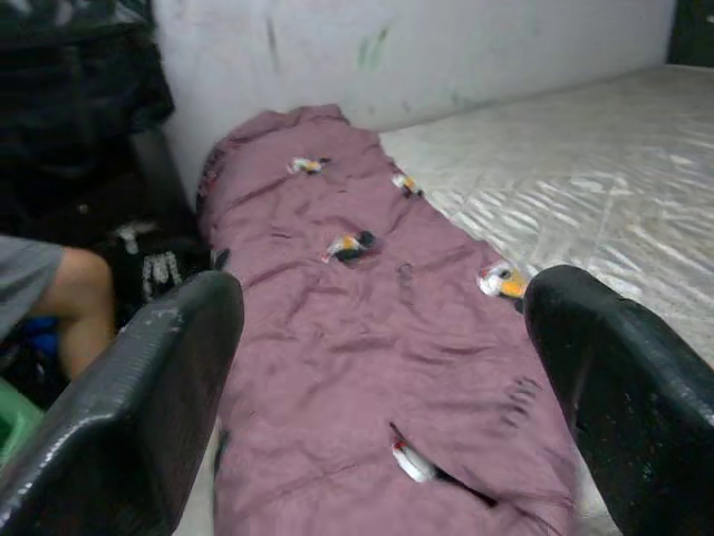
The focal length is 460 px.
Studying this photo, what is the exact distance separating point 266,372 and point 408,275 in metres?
0.267

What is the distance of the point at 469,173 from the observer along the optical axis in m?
1.076

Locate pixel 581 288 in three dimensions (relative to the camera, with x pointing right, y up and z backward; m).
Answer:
(0.041, -0.004, -0.085)

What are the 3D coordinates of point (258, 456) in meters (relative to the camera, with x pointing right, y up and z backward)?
(-0.111, -0.203, -0.487)

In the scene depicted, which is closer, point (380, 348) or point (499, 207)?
point (380, 348)

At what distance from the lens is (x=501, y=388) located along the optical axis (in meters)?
0.455

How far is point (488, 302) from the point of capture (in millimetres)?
639

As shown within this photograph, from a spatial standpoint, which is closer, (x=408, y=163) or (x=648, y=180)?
(x=648, y=180)

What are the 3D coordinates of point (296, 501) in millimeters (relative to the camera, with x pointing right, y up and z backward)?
(-61, -218, -420)

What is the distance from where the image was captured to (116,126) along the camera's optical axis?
932mm

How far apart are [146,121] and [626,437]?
108.2 cm

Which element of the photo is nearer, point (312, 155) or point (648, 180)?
point (648, 180)

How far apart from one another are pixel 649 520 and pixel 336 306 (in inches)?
24.65

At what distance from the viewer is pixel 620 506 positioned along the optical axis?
7.1 centimetres

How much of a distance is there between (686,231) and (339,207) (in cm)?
62.2

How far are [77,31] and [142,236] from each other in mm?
433

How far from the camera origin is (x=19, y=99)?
0.867 metres

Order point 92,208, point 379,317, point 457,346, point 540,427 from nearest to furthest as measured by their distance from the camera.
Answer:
point 540,427
point 457,346
point 379,317
point 92,208

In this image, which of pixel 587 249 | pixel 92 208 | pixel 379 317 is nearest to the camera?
pixel 379 317

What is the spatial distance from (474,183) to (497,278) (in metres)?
0.407

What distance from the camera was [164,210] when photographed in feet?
3.535

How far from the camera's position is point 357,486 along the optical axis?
0.419 meters

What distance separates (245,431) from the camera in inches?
20.43
